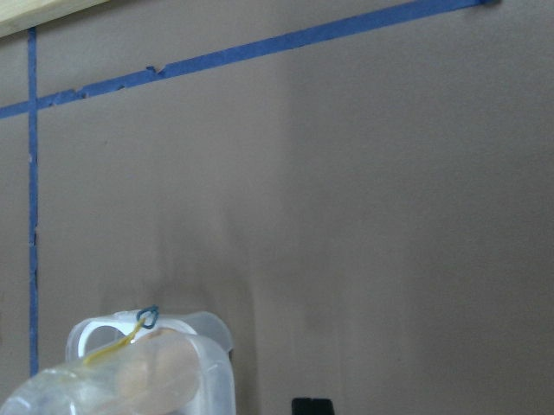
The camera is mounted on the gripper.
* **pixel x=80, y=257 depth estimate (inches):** 12.0
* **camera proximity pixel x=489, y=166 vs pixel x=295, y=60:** pixel x=489, y=166
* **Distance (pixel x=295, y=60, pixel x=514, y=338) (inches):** 7.4
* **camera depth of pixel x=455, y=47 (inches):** 8.0
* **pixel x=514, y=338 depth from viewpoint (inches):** 7.5
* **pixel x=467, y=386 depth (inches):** 7.8
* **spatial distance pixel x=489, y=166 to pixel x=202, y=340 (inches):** 7.0
